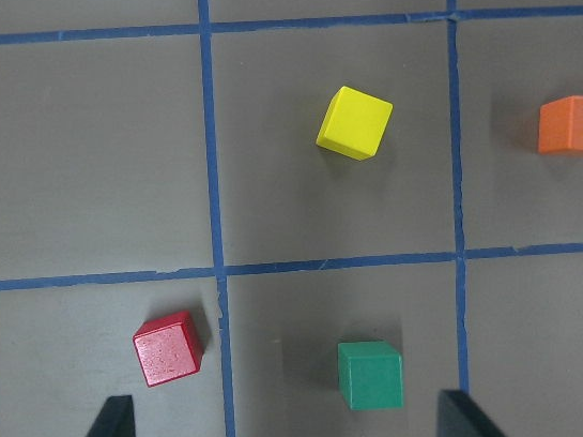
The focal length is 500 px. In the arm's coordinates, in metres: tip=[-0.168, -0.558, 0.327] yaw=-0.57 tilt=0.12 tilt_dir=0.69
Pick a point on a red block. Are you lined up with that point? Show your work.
Red block: at (167, 348)
Spot straight below the gripper: (246, 285)
Gap right in the picture ≈ -0.074 m
Gap up in the picture ≈ -0.048 m
Picture right, in the arm's axes = (cos(yaw), sin(yaw)) = (cos(-0.57), sin(-0.57)) = (0.842, -0.540)
Picture up, in the arm's axes = (-sin(yaw), cos(yaw)) = (0.540, 0.842)
Move = gap right * picture right + gap up * picture up = -0.074 * (0.842, -0.540) + (-0.048) * (0.540, 0.842) = (-0.088, 0.000) m
New position = tip + move = (-0.168, -0.558) + (-0.088, 0.000) = (-0.256, -0.558) m
Distance to move = sqrt((-0.088)^2 + 0.000^2) = 0.088 m
Lined up (within 0.02 m)? 0.088 >= 0.02, so no
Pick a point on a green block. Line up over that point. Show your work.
Green block: at (369, 374)
Spot straight below the gripper: (246, 285)
Gap right in the picture ≈ 0.108 m
Gap up in the picture ≈ -0.078 m
Picture right, in the arm's axes = (cos(yaw), sin(yaw)) = (cos(-0.57), sin(-0.57)) = (0.842, -0.540)
Picture up, in the arm's axes = (-sin(yaw), cos(yaw)) = (0.540, 0.842)
Move = gap right * picture right + gap up * picture up = 0.108 * (0.842, -0.540) + (-0.078) * (0.540, 0.842) = (0.049, -0.124) m
New position = tip + move = (-0.168, -0.558) + (0.049, -0.124) = (-0.119, -0.682) m
Distance to move = sqrt(0.049^2 + (-0.124)^2) = 0.133 m
Lined up to begin with (within 0.02 m)? 0.133 >= 0.02, so no
